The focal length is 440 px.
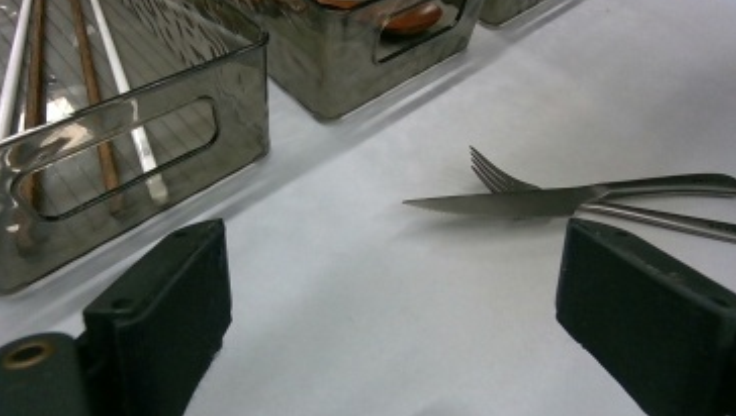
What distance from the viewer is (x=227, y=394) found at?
17.8cm

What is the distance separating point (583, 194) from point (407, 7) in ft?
0.486

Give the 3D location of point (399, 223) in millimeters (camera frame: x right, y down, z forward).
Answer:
(17, 8, 241)

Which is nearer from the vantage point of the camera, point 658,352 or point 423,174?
point 658,352

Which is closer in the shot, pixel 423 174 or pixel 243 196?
pixel 243 196

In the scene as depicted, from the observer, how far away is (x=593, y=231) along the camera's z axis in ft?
0.279

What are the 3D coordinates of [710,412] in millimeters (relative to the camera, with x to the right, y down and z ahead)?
(50, 30, 65)

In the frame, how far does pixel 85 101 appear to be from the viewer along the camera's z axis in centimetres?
25.8

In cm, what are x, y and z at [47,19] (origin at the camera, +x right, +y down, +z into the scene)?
(-22.2, -13.1, 29.9)

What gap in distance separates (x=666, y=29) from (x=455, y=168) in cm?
29.1

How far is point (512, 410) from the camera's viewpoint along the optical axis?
190 millimetres

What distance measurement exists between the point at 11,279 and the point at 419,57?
0.257 metres

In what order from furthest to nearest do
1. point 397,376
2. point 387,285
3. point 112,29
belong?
point 112,29, point 387,285, point 397,376

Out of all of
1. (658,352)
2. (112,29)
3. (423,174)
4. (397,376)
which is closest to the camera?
(658,352)

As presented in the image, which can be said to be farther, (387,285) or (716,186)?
(716,186)

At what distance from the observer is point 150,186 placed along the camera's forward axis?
206 mm

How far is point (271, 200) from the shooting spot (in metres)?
0.238

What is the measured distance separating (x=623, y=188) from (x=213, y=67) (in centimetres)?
23.9

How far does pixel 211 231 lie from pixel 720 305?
3.36 inches

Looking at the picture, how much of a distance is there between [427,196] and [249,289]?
112 millimetres

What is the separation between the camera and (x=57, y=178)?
0.223m

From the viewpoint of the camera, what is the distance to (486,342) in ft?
0.679

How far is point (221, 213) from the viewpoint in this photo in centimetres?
22.9
